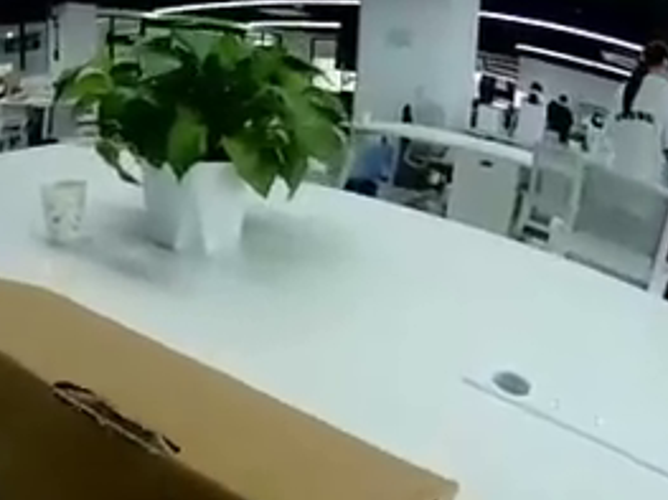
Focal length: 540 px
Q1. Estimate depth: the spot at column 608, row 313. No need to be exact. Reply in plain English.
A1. From the viewpoint of this photo, the spot at column 608, row 313 is 75 centimetres away.

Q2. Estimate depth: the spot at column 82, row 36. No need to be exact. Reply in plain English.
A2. From the viewpoint of this photo, the spot at column 82, row 36 is 595 centimetres away.

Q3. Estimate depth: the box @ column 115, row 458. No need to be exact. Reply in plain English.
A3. From the viewpoint of this photo, the box @ column 115, row 458 is 10 centimetres away.

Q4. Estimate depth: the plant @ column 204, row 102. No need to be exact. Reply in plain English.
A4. From the viewpoint of this photo, the plant @ column 204, row 102 is 62 centimetres away.

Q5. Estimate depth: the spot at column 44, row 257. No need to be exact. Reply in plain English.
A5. From the viewpoint of this photo, the spot at column 44, row 257 is 65 centimetres away.

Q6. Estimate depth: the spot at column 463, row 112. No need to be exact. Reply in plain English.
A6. From the viewpoint of this photo, the spot at column 463, row 112 is 552 centimetres away.

